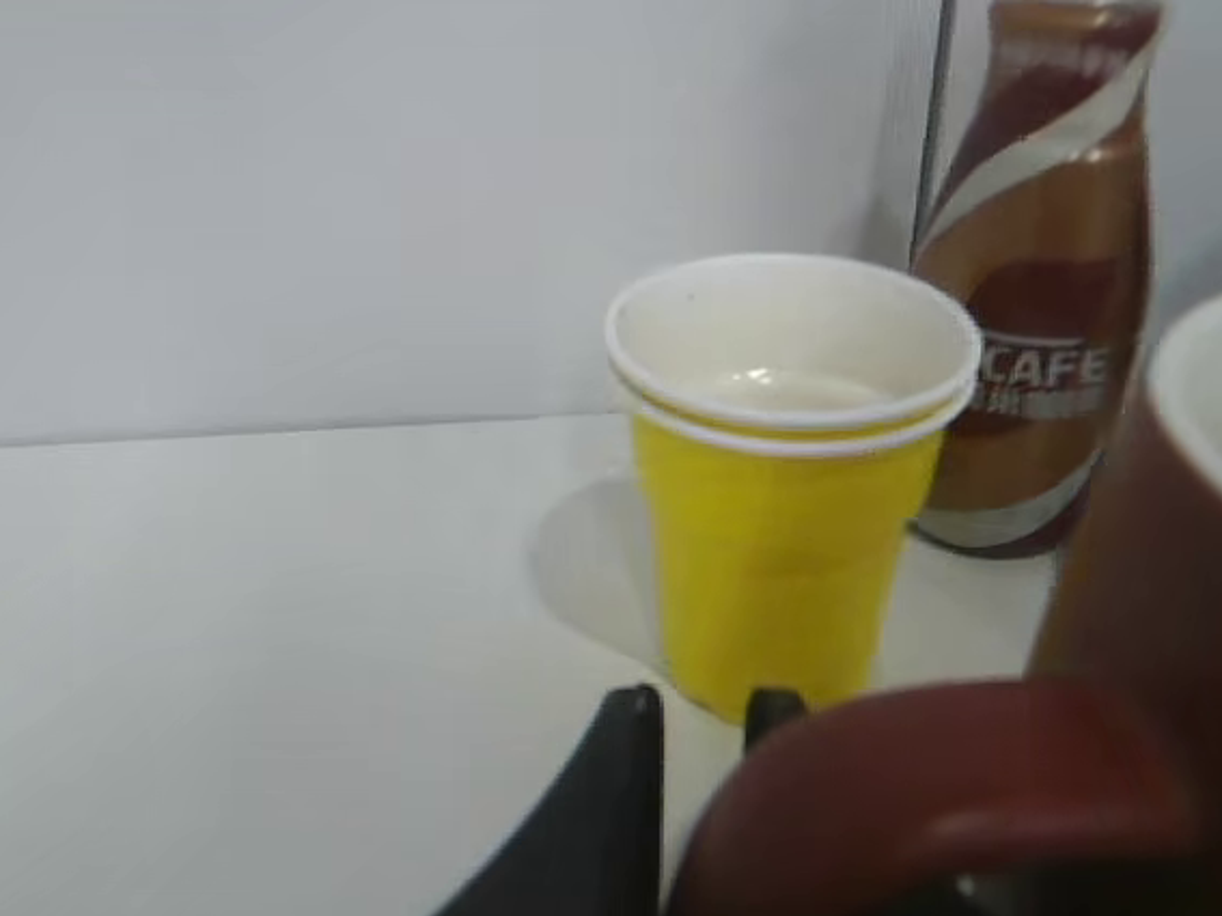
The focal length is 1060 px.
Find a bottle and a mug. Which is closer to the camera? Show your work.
Bottle: pixel (1037, 227), depth ~ 23.7 cm
Mug: pixel (1167, 776), depth ~ 6.8 cm
Compare the depths: 6.8 < 23.7
Answer: mug
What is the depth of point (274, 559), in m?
0.277
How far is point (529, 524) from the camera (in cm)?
29.1
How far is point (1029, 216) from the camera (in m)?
0.237
